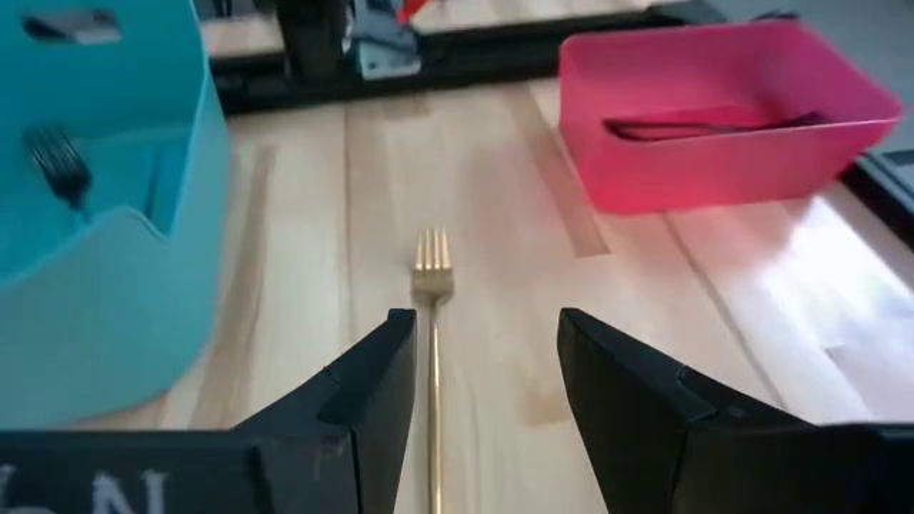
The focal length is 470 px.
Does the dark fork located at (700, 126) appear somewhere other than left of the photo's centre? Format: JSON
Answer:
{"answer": "yes"}
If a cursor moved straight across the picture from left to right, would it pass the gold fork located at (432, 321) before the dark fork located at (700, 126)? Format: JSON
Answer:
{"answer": "yes"}
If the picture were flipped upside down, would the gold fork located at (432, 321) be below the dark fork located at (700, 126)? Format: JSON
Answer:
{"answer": "no"}
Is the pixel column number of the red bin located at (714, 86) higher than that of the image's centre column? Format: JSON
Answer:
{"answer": "yes"}
